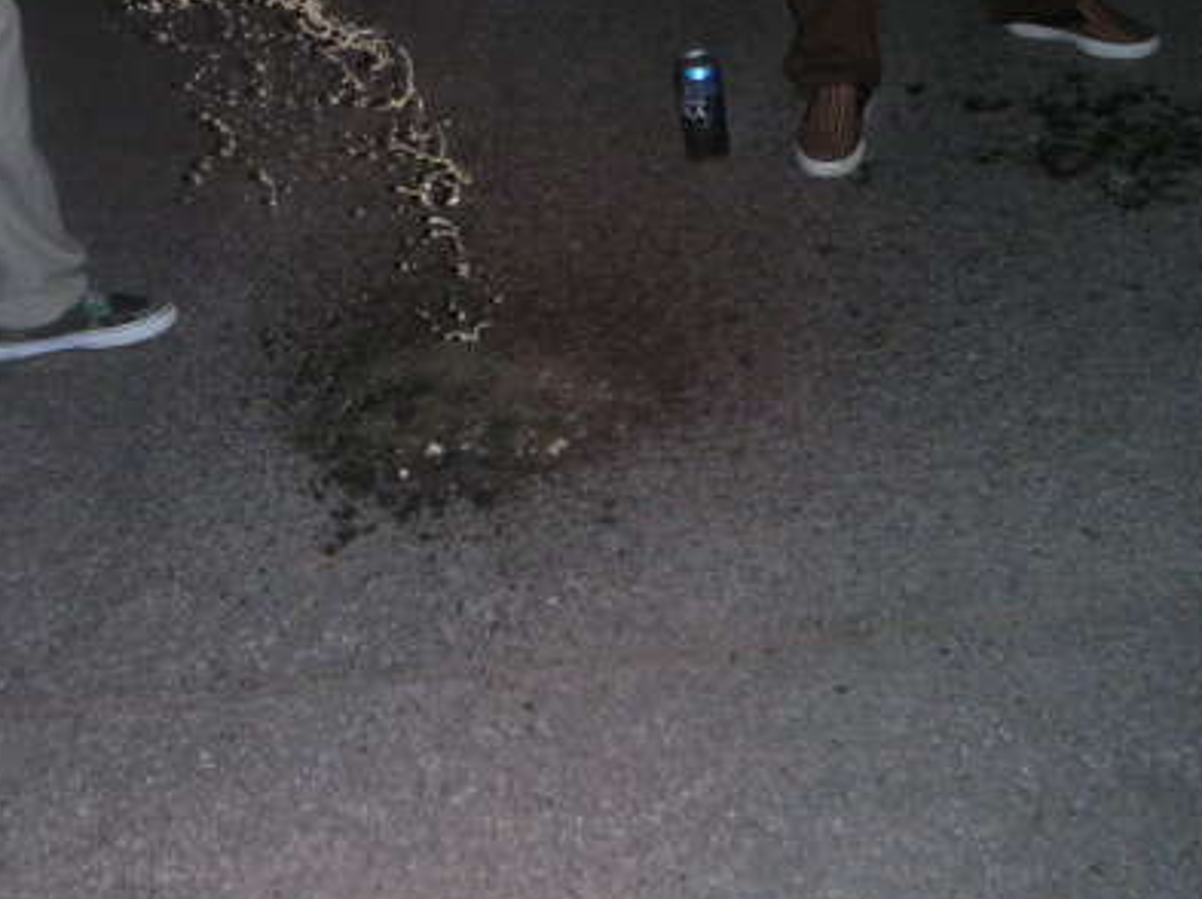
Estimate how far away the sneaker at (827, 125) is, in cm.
306.6
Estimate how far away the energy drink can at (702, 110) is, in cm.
306.9
